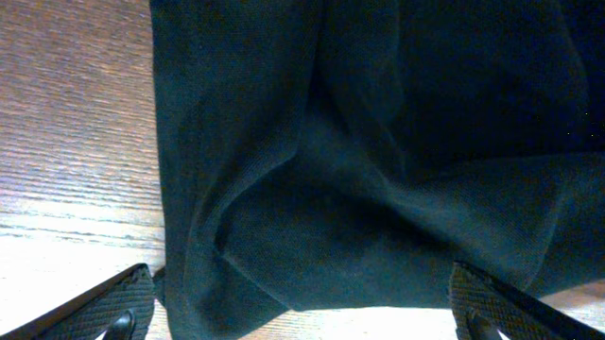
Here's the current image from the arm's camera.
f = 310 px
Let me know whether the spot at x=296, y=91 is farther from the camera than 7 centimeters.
Yes
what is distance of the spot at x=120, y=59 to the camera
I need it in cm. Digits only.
12.4
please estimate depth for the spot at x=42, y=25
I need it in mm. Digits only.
118
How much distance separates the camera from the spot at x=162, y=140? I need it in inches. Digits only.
5.2
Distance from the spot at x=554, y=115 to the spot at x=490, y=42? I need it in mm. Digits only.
50
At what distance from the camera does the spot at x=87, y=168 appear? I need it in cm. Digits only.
13.3
